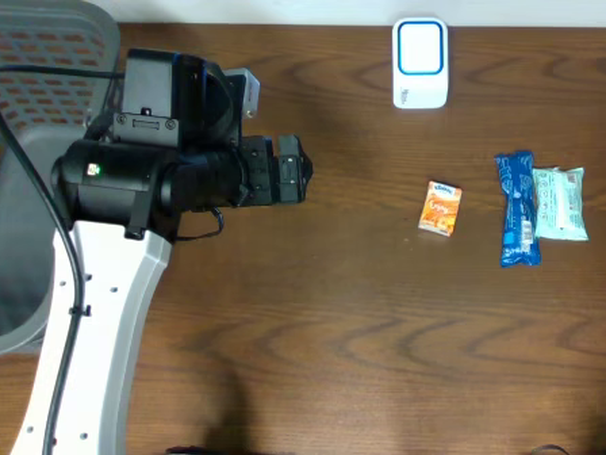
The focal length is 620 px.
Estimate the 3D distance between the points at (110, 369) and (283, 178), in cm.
25.6
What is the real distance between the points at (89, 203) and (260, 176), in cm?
18.9
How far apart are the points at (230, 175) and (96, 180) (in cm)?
15.3
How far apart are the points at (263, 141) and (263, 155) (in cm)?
1.2
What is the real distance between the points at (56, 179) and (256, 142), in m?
0.189
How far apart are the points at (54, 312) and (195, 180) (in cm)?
13.8
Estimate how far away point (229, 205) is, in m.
0.594
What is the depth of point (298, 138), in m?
0.591
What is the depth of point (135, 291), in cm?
41.8
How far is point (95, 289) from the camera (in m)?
0.401
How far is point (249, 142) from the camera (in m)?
0.577
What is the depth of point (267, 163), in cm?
57.4
